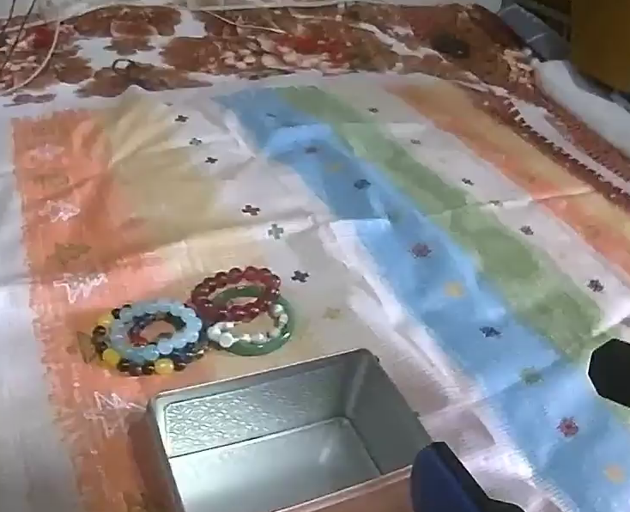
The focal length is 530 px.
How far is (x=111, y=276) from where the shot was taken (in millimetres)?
418

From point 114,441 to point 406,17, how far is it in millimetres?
1215

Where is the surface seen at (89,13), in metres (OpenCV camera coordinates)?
(-0.434, -0.514, 0.934)

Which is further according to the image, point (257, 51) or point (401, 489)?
point (257, 51)

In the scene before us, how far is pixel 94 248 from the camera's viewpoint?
0.464 metres

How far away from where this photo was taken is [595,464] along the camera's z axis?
1.157ft

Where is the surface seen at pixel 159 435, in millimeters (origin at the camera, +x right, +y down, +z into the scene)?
(-79, 94, 255)

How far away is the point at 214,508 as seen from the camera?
28.1 cm

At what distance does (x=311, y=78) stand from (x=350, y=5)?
0.398 meters

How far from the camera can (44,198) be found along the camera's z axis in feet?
1.675

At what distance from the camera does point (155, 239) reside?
0.479 meters

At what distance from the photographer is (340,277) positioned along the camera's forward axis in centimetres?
48.0

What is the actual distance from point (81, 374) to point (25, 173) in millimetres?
316

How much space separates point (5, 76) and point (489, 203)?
0.792 metres

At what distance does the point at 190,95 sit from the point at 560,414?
68.1cm

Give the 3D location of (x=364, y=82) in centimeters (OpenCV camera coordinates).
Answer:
(10.3, -32.3, 95.8)

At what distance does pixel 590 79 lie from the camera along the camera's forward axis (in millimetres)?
1077

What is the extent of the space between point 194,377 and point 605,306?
1.477 ft

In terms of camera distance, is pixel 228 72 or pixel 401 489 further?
pixel 228 72

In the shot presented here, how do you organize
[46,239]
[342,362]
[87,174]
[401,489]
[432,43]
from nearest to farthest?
[401,489] → [342,362] → [46,239] → [87,174] → [432,43]

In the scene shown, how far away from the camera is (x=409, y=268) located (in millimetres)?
516

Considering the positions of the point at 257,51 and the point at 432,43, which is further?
the point at 432,43

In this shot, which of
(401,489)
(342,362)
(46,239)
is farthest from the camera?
(46,239)
